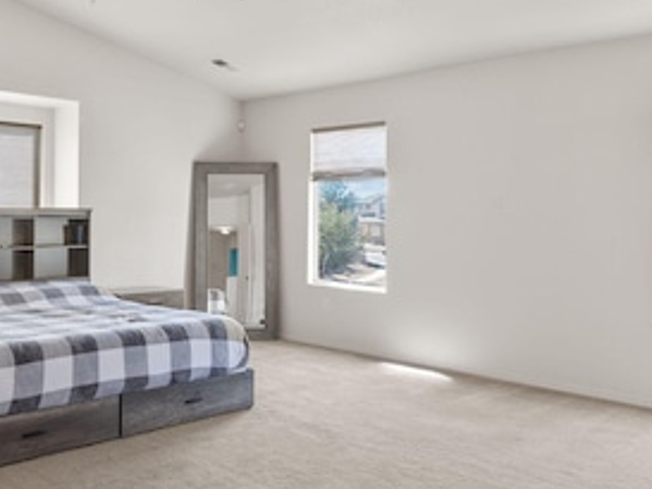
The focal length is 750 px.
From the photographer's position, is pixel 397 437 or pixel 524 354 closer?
pixel 397 437

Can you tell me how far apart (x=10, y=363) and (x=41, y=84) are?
3271mm

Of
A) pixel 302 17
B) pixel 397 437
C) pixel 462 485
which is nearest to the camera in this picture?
pixel 462 485

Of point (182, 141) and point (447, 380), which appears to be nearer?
point (447, 380)

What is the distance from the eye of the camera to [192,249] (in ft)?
24.1

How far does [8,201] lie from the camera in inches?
249

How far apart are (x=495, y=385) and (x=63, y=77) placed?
4.33 m

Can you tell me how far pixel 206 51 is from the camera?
6.50 metres

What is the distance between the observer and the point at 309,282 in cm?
731

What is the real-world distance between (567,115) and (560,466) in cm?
264

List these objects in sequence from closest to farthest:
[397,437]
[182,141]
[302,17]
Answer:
1. [397,437]
2. [302,17]
3. [182,141]

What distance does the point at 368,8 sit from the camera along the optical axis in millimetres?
5221

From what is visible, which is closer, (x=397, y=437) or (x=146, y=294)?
(x=397, y=437)

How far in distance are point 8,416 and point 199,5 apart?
11.0 feet

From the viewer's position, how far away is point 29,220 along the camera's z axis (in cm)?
610

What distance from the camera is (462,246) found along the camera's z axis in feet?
20.2

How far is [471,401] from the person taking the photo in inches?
207

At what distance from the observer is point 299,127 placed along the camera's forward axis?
732 cm

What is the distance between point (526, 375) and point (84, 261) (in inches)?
145

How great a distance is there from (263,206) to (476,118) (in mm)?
2375

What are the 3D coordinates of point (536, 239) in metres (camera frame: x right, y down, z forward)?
(1.52, -0.04, 5.74)

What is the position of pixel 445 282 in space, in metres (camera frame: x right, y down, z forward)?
(0.94, 0.30, 6.27)

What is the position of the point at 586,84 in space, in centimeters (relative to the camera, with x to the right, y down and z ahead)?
(180, -113, 548)
